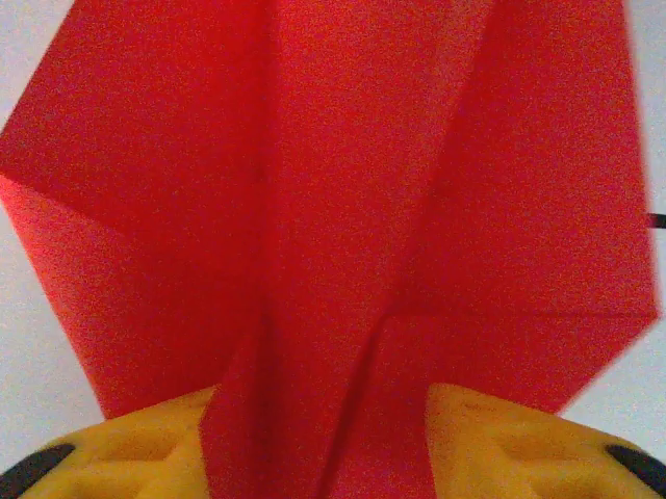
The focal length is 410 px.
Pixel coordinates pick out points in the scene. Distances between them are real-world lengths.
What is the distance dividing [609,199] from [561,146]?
1.9 centimetres

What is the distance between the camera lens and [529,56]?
10.5cm

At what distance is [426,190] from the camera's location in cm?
10.1

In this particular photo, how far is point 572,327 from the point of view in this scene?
0.106 metres

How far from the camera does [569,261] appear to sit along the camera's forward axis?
0.105 m

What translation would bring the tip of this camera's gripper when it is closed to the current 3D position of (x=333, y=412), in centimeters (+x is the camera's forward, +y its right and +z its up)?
(0.4, -0.1, -0.4)

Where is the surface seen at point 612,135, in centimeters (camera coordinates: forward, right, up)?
(10.8, 7.4, 3.1)

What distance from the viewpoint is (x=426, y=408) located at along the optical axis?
0.306 ft

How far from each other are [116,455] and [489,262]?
0.088 m

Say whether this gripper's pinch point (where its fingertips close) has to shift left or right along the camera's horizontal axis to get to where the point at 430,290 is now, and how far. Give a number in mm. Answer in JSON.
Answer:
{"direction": "right", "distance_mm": 23}

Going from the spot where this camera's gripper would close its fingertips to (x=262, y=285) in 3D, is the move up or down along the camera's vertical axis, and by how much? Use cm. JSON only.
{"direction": "up", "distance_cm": 2.6}

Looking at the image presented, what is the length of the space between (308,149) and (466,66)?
0.149ft

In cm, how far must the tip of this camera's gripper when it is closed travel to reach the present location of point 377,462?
2.0

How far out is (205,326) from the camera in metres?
0.096

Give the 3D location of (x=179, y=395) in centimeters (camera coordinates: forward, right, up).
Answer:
(9.6, -3.5, -3.4)

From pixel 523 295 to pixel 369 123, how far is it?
5.8 cm

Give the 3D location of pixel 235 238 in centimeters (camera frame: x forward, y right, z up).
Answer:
(9.7, -2.3, 0.3)

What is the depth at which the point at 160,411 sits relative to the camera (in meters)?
0.076

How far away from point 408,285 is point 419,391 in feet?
0.084

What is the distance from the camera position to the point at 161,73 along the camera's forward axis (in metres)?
0.092

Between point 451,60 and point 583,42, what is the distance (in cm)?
3.8

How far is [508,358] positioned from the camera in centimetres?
10.3
